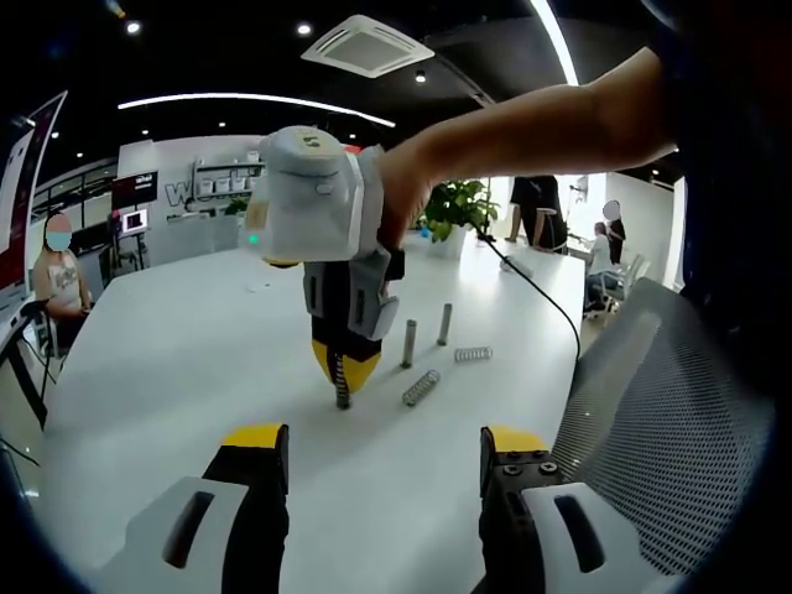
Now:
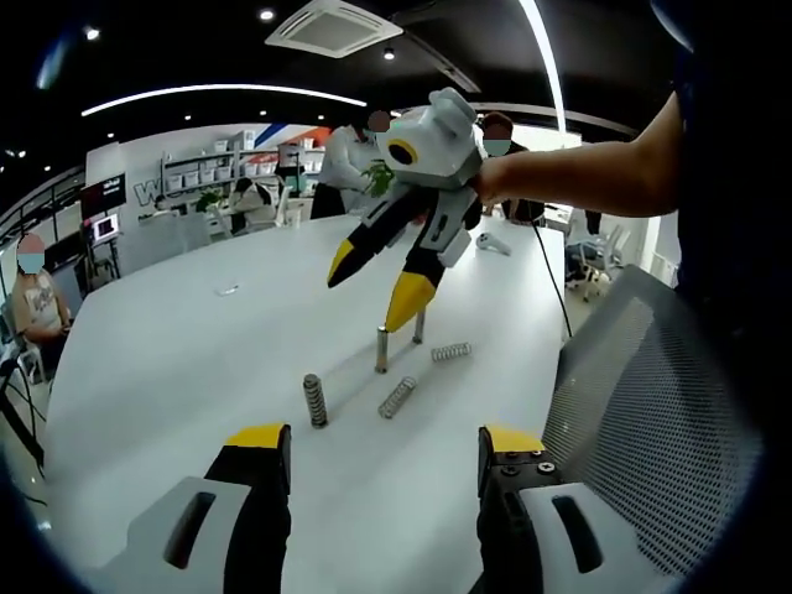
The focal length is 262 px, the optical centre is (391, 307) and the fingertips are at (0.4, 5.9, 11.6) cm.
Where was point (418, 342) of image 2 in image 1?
[442, 344]
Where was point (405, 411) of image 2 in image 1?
[427, 403]
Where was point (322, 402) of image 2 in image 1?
[346, 386]
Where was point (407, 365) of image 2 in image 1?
[431, 363]
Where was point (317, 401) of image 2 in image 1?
[343, 383]
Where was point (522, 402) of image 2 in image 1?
[539, 403]
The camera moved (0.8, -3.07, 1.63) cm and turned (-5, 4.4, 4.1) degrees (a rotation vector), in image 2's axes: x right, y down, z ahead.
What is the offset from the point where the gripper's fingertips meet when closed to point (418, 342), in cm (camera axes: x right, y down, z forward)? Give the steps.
In image 1: (442, 344)
Lens distortion: small
Without the rotation = (442, 344) rotated by (5, -4.4, -4.1) degrees = (423, 318)
Disparity in y = 318 − 342 = -24 px
Pixels from centre = 318 − 307 = 11 px
Depth = (focal length × move down − pixels from centre × move ahead) ÷ disparity = (262 × (-3.07) − 11 × 1.63) ÷ (-24) = (-804.34 − 17.93) ÷ (-24) = -822.27 ÷ (-24) = 34.3 cm
Right of the camera = (x − centre x) × depth ÷ focal length = (418 − 391) × 34.3 ÷ 262 = 3.5 cm
Down from the camera = (y − centre y) × depth ÷ focal length = (342 − 307) × 34.3 ÷ 262 = 4.6 cm
Offset = (right, down, depth) − fingertips = (3.5, 4.6, 34.3) − (0.4, 5.9, 11.6) = (3.1, -1.3, 22.7) cm
Would the fingertips close on that exact spot? no
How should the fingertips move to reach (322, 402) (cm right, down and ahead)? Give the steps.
In image 1: (346, 386)
Lens distortion: too large to triangulate
Depth ≈ 21.4 cm
Right of the camera ≈ -6.1 cm
Down from the camera ≈ 8.4 cm
Offset = (right, down, depth) − fingertips = (-6.1, 8.4, 21.4) − (0.4, 5.9, 11.6) = (-6.5, 2.5, 9.8) cm
Would the fingertips close on that exact spot? no
